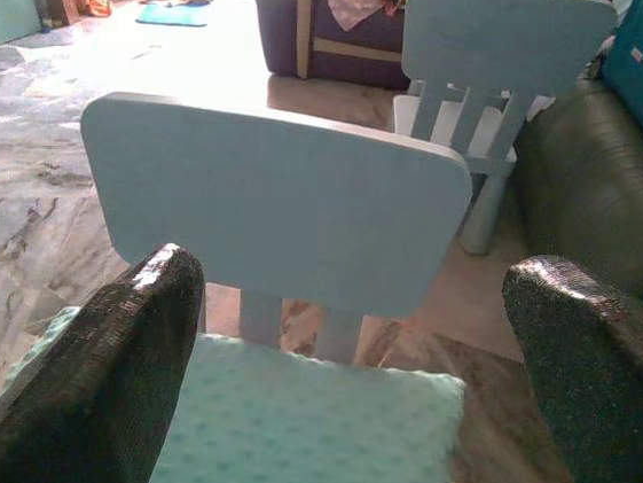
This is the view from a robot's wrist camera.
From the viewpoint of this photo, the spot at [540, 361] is 9cm away.
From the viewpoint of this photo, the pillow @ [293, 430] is 40cm away.
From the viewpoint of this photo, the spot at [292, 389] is 44cm away.
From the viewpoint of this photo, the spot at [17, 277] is 114cm away.
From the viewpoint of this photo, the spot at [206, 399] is 42cm away.
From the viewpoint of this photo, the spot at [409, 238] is 45cm away.
